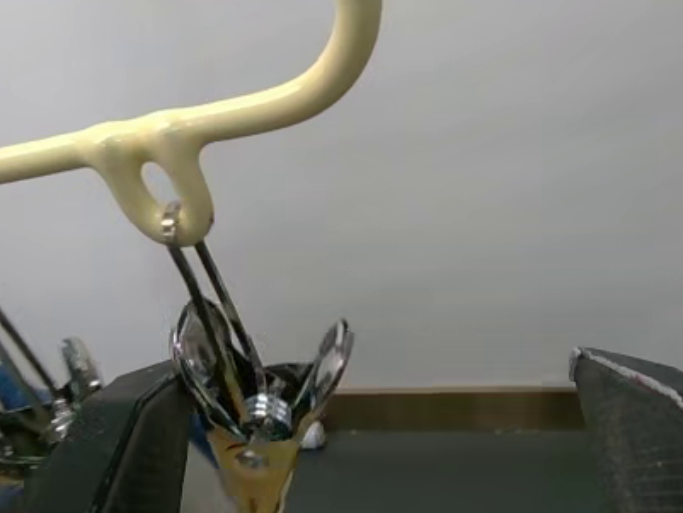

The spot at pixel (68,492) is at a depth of 7 centimetres.
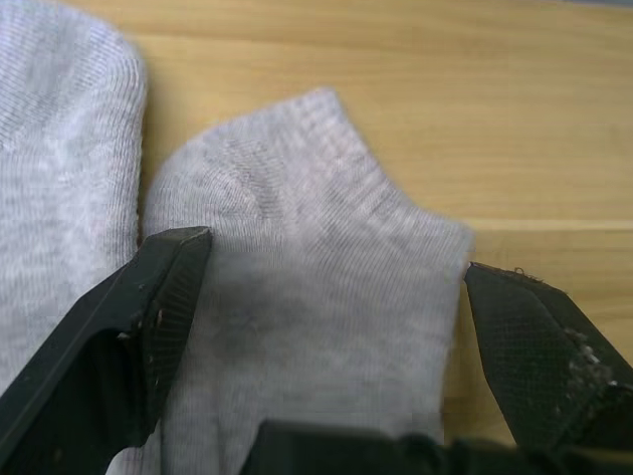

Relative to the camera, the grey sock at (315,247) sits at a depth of 10 centimetres.
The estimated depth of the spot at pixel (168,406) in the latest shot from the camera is 8 centimetres.
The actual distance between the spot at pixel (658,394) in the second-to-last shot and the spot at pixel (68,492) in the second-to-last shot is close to 7 centimetres.
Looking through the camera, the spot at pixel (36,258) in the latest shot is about 10 centimetres away.
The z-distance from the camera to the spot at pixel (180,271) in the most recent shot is 8 centimetres.
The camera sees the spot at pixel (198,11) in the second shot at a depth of 14 centimetres.
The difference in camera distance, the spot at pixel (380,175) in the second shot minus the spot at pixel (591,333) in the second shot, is 5 centimetres.
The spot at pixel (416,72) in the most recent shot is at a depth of 14 centimetres.
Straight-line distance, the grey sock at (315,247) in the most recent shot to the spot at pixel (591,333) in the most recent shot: 6 centimetres.
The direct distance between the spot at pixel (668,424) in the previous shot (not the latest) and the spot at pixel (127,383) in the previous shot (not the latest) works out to 7 centimetres.
